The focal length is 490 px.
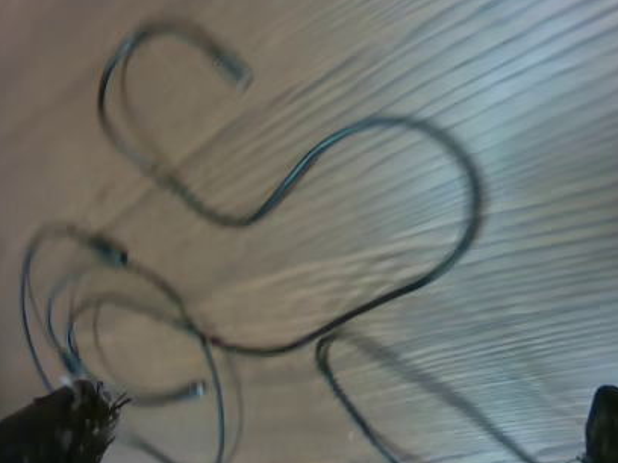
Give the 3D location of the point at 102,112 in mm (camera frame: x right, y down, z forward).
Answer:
(-174, -101, 433)

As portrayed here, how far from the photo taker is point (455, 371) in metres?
0.329

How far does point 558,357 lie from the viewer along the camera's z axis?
292mm

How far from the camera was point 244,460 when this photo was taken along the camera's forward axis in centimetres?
45.3

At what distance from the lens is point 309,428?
0.405 m

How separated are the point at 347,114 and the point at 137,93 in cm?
18.8

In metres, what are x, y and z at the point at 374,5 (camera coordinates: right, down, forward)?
(0.041, -0.139, 0.296)

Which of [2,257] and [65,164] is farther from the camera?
[2,257]

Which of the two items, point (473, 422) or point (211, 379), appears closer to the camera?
point (473, 422)

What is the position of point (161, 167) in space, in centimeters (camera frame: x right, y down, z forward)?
(-12.0, -5.3, 41.5)

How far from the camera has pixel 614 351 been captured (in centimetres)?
27.4

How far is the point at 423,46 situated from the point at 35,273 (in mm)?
459

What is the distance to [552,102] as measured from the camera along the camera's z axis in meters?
0.260

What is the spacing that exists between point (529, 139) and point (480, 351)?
0.140 meters

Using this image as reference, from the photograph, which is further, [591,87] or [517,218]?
[517,218]

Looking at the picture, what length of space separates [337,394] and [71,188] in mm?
308

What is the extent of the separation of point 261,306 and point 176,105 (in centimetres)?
17.1

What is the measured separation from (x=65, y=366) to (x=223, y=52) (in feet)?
1.286

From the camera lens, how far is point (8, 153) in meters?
0.510

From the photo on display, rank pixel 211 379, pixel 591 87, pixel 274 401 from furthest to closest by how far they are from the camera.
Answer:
pixel 211 379 > pixel 274 401 > pixel 591 87

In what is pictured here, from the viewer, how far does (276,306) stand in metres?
0.391

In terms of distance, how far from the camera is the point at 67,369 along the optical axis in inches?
21.78

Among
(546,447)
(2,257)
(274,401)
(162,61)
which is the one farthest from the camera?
(2,257)
